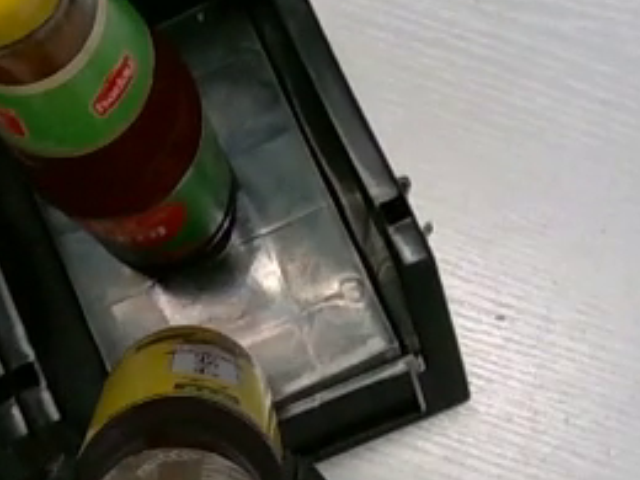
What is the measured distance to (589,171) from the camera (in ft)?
1.144

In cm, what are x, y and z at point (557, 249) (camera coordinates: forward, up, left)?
(34.4, -0.4, -8.1)

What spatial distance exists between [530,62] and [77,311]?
18.2 cm

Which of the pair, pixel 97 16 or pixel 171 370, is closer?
pixel 171 370

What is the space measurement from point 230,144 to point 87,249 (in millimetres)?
64

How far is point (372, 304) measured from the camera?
0.338 meters

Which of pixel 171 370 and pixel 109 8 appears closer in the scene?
pixel 171 370

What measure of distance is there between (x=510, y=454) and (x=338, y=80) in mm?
142

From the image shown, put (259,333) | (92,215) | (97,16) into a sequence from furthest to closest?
(259,333)
(92,215)
(97,16)

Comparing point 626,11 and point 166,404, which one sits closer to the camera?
point 166,404

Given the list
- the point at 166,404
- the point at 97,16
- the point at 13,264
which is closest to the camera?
the point at 166,404

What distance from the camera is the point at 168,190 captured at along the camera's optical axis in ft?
0.847

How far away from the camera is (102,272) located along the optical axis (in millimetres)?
343

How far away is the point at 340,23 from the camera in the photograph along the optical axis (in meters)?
0.363

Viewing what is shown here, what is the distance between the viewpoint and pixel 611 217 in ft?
1.132

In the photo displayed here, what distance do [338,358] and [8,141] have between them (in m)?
0.153

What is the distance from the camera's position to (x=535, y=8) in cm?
36.1

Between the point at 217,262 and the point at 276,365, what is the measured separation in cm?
4.2

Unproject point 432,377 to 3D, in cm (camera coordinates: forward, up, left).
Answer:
(29.2, -4.2, -3.3)

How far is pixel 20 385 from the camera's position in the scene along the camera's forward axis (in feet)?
0.854

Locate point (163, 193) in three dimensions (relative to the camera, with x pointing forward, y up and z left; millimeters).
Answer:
(257, 12, 42)

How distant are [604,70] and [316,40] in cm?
12.6

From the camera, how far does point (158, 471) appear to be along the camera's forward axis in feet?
0.359
